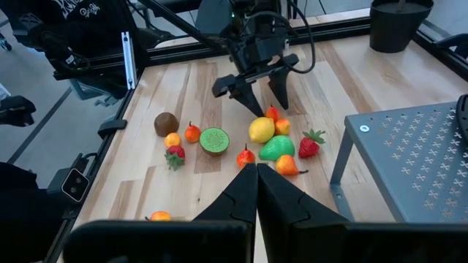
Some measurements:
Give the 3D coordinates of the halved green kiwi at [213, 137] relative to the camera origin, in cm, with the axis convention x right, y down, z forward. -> (-3.5, 0.9, 41.0)
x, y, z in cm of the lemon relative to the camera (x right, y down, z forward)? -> (4.8, -1.3, 41.0)
